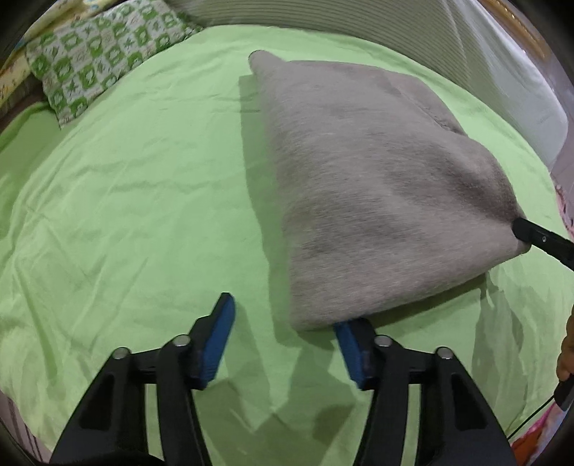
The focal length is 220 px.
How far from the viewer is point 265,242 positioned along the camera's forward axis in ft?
0.504

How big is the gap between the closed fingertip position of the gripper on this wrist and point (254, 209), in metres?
0.070

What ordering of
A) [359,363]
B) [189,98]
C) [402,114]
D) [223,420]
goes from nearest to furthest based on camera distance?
[359,363] < [223,420] < [402,114] < [189,98]

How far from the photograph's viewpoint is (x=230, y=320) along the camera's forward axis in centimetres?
10.9

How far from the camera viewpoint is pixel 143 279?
0.427 ft

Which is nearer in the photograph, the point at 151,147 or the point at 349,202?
the point at 349,202

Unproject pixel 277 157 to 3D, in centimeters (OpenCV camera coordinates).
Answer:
(-0.4, -5.2, 13.6)

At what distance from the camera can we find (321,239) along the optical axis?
0.358 feet

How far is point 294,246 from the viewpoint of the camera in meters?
0.117

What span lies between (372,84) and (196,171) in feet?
0.703

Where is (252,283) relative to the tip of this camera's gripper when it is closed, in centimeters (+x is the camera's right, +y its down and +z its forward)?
(-2.0, -0.6, 0.9)

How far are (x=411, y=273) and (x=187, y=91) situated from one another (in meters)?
0.321

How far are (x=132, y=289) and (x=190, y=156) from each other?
12.7 centimetres

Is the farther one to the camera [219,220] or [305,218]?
[219,220]

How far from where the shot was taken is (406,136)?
12.3 centimetres

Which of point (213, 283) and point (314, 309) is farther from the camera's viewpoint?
point (213, 283)

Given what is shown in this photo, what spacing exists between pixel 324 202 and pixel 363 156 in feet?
0.134

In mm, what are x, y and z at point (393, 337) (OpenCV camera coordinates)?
(77, 69, 130)

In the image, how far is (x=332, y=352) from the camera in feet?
0.409

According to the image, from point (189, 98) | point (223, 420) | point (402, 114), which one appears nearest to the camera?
point (223, 420)

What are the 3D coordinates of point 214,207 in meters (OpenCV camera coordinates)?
(-0.053, -0.024, 0.162)

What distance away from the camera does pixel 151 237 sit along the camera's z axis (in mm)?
144

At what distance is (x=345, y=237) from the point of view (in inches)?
4.25

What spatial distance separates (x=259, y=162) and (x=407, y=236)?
5.35 inches

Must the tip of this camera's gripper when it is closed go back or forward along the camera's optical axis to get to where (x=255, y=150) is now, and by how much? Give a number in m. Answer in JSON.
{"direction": "forward", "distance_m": 0.062}

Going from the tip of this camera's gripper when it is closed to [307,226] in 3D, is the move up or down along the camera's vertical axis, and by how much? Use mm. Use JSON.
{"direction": "up", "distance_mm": 41}

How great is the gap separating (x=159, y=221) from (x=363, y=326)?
155 mm
